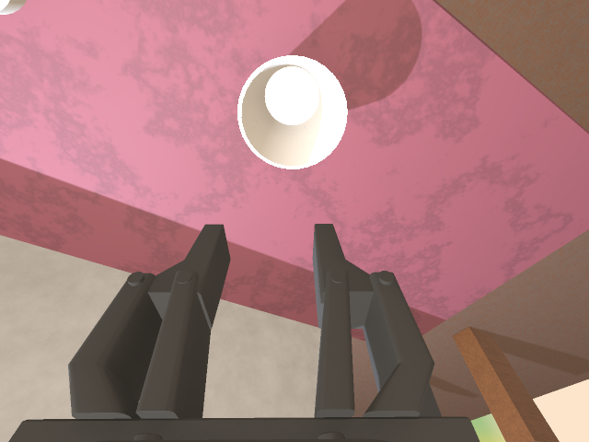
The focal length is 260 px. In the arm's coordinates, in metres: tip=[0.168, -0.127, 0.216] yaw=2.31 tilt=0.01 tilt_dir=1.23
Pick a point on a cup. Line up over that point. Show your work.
Cup: pixel (292, 111)
Going straight down, the gripper lands at: (282, 108)
Gap right in the picture: about 0.010 m
Gap up in the picture: about -0.004 m
Picture right, in the arm's axes = (cos(yaw), sin(yaw)) = (cos(2.31), sin(2.31)) = (-0.674, 0.739)
Picture up, in the arm's axes = (-sin(yaw), cos(yaw)) = (-0.739, -0.674)
Move = gap right * picture right + gap up * picture up = 0.010 * (-0.674, 0.739) + (-0.004) * (-0.739, -0.674) = (-0.004, 0.010) m
Goal = tip + move = (0.168, -0.127) + (-0.004, 0.010) = (0.164, -0.117) m
Length of the move = sqrt((-0.004)^2 + 0.010^2) = 0.011 m
Lined up to begin with (within 0.02 m)? 0.011 < 0.02, so yes
